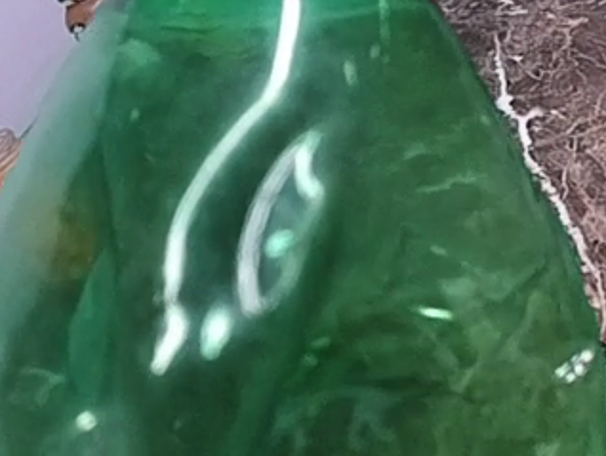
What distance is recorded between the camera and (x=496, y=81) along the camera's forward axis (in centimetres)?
43.0

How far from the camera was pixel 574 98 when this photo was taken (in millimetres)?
380

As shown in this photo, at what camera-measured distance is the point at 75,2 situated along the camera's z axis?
47.8cm

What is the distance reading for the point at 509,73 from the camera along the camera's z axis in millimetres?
430

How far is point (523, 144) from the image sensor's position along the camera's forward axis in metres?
0.368

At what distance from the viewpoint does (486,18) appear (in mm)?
504
